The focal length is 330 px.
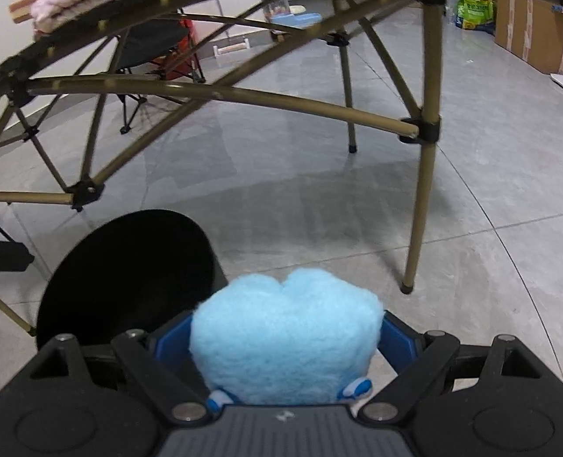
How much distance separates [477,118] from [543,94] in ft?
1.806

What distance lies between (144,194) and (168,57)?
0.809 meters

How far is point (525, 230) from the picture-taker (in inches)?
22.15

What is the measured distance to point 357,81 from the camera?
1142mm

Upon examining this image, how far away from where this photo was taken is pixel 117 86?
250 millimetres

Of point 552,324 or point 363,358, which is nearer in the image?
point 363,358

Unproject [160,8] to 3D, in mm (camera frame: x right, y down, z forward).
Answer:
(-100, -181, 209)

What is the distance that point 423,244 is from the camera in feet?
1.942

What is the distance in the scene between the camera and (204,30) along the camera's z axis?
159.4 centimetres

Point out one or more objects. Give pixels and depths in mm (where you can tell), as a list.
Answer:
- fluffy light-blue plush (285, 335): 92 mm
- cardboard box (536, 27)

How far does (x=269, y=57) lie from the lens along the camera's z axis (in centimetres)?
26.3

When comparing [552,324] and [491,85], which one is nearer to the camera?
[552,324]

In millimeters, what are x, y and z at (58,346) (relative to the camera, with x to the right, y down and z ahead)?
(-67, 34, 76)

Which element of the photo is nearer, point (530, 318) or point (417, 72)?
point (530, 318)

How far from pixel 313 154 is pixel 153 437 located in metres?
0.837

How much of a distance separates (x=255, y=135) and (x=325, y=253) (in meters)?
0.500

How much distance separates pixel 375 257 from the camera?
23.31 inches

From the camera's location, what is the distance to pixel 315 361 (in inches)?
3.51
